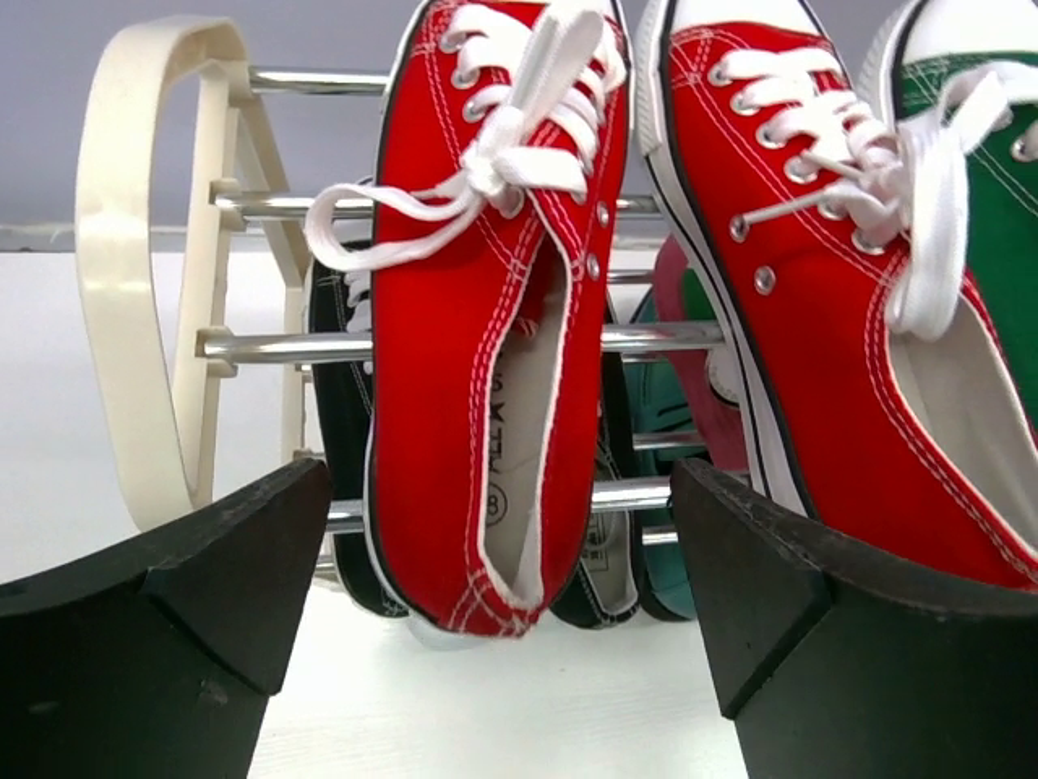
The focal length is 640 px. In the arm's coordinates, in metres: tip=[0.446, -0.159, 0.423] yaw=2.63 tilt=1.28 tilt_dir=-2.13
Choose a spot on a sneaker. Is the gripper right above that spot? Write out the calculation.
Sneaker: pixel (935, 41)
Where the gripper would land: (498, 467)
Gap right in the picture ≈ 0.167 m
Gap up in the picture ≈ 0.178 m
Picture right, in the arm's axes = (cos(yaw), sin(yaw)) = (cos(2.63), sin(2.63)) = (-0.872, 0.490)
Picture up, in the arm's axes = (-sin(yaw), cos(yaw)) = (-0.490, -0.872)
Move = gap right × picture right + gap up × picture up = 0.167 × (-0.872, 0.490) + 0.178 × (-0.490, -0.872) = (-0.233, -0.073) m
Goal = tip + move = (0.446, -0.159) + (-0.233, -0.073) = (0.213, -0.232) m
Distance to move = √((-0.233)² + (-0.073)²) = 0.244 m
Lined up (within 0.02 m)? 0.244 ≥ 0.02, so no
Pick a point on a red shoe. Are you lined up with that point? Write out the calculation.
Red shoe: pixel (887, 426)
Where the gripper would land: (498, 467)
Gap right in the picture ≈ 0.099 m
Gap up in the picture ≈ 0.013 m
Picture right, in the arm's axes = (cos(yaw), sin(yaw)) = (cos(2.63), sin(2.63)) = (-0.872, 0.490)
Picture up, in the arm's axes = (-sin(yaw), cos(yaw)) = (-0.490, -0.872)
Move = gap right × picture right + gap up × picture up = 0.099 × (-0.872, 0.490) + 0.013 × (-0.490, -0.872) = (-0.093, 0.037) m
Goal = tip + move = (0.446, -0.159) + (-0.093, 0.037) = (0.353, -0.122) m
Distance to move = √((-0.093)² + 0.037²) = 0.100 m
Lined up (within 0.02 m)? 0.100 ≥ 0.02, so no
